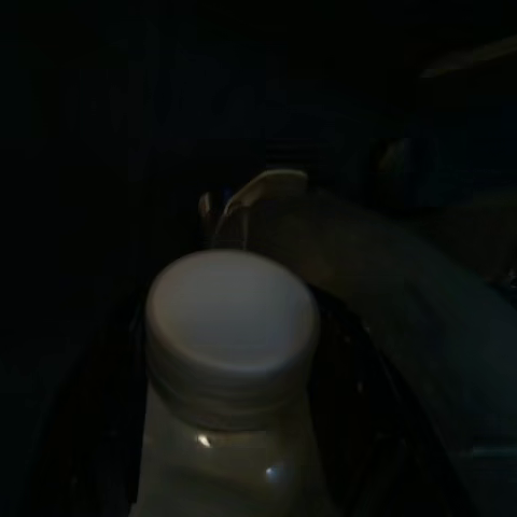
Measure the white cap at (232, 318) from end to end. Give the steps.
Physical span ≈ 3.9 cm
Opposite edges: (232, 250), (232, 428)
Span in pixels = 428 - 250 = 178 px
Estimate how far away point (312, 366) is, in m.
0.088
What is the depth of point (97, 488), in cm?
6.7
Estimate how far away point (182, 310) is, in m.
0.087
